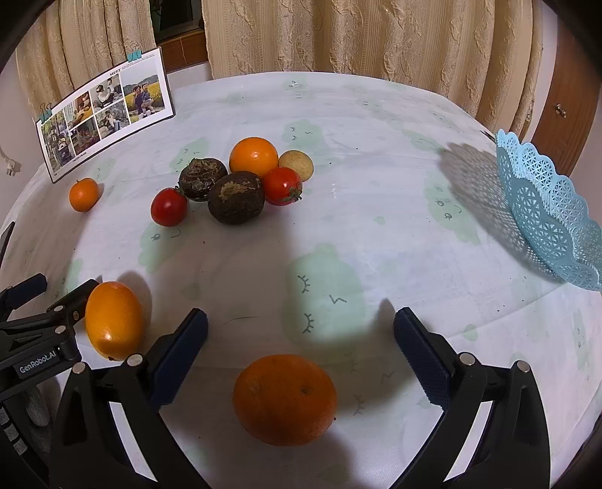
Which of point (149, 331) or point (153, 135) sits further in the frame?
point (153, 135)

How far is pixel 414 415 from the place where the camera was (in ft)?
0.258

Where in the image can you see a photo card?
[105,113]

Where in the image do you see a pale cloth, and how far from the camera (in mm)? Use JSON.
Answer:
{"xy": [376, 181], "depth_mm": 178}

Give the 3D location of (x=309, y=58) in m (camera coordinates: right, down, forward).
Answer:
(0.033, -0.570, 0.524)

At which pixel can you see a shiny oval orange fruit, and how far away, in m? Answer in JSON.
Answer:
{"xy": [114, 320], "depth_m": 0.080}

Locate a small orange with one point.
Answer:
[84,194]

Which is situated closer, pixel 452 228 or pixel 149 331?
pixel 149 331

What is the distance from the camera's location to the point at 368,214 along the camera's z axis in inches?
6.08

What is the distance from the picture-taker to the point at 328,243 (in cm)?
14.1

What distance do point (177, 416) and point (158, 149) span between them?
0.926ft

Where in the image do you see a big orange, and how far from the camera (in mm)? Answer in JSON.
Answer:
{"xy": [284, 399], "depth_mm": 65}

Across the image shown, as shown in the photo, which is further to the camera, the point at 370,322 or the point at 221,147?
the point at 221,147

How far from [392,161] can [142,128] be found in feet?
1.275

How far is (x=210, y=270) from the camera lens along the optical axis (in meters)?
0.131

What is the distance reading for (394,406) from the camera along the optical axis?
8.3cm

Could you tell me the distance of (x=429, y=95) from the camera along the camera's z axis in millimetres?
369

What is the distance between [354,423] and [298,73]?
495 millimetres

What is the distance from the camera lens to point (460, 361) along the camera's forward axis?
0.058 meters

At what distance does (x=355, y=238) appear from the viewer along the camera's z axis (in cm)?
14.2

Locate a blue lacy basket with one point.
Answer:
(553,214)

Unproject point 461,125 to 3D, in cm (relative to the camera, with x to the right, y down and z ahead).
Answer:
(28.5, -21.3, 28.9)

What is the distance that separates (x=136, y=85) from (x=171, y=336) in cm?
41.2
